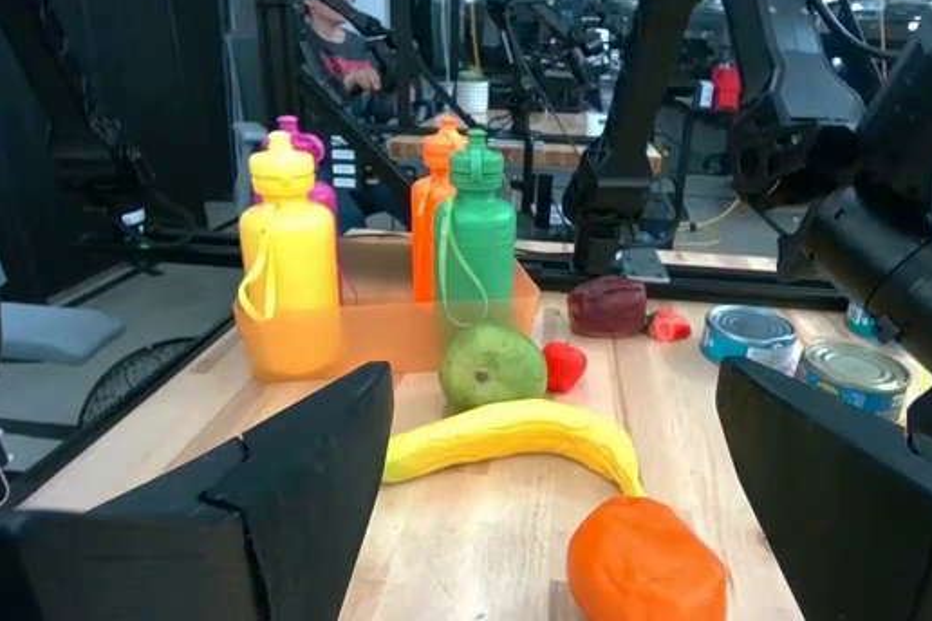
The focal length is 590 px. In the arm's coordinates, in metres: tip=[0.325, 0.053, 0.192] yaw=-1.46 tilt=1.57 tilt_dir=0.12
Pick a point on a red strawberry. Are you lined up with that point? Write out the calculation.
Red strawberry: pixel (566, 360)
Where the gripper would land if lowered straight down: below the picture
Offset right in the picture ≈ 0.031 m
Offset up in the picture ≈ 0.342 m
Picture right, in the arm's axes = (cos(yaw), sin(yaw)) = (cos(-1.46), sin(-1.46)) = (0.111, -0.994)
Picture up, in the arm's axes = (-sin(yaw), cos(yaw)) = (0.994, 0.111)
Move = offset right × picture right + offset up × picture up = 0.031 × (0.111, -0.994) + 0.342 × (0.994, 0.111) = (0.343, 0.007) m
Goal = tip + move = (0.325, 0.053) + (0.343, 0.007) = (0.668, 0.060) m
Length of the move = √(0.343² + 0.007²) = 0.343 m
Lined up (within 0.02 m)? 0.343 ≥ 0.02, so no
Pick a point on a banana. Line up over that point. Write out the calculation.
Banana: pixel (535, 425)
Where the gripper would land if lowered straight down: below the picture
Offset right in the picture ≈ 0.003 m
Offset up in the picture ≈ 0.245 m
Picture right, in the arm's axes = (cos(yaw), sin(yaw)) = (cos(-1.46), sin(-1.46)) = (0.111, -0.994)
Picture up, in the arm's axes = (-sin(yaw), cos(yaw)) = (0.994, 0.111)
Move = offset right × picture right + offset up × picture up = 0.003 × (0.111, -0.994) + 0.245 × (0.994, 0.111) = (0.244, 0.024) m
Goal = tip + move = (0.325, 0.053) + (0.244, 0.024) = (0.569, 0.077) m
Length of the move = √(0.244² + 0.024²) = 0.245 m
Lined up before moving (within 0.02 m)? 0.245 ≥ 0.02, so no
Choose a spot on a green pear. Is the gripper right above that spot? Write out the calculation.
Green pear: pixel (493, 370)
Where the gripper would land if lowered straight down: below the picture
Offset right in the picture ≈ -0.026 m
Offset up in the picture ≈ 0.278 m
Picture right, in the arm's axes = (cos(yaw), sin(yaw)) = (cos(-1.46), sin(-1.46)) = (0.111, -0.994)
Picture up, in the arm's axes = (-sin(yaw), cos(yaw)) = (0.994, 0.111)
Move = offset right × picture right + offset up × picture up = -0.026 × (0.111, -0.994) + 0.278 × (0.994, 0.111) = (0.273, 0.057) m
Goal = tip + move = (0.325, 0.053) + (0.273, 0.057) = (0.598, 0.110) m
Length of the move = √(0.273² + 0.057²) = 0.279 m
Lined up (within 0.02 m)? 0.279 ≥ 0.02, so no
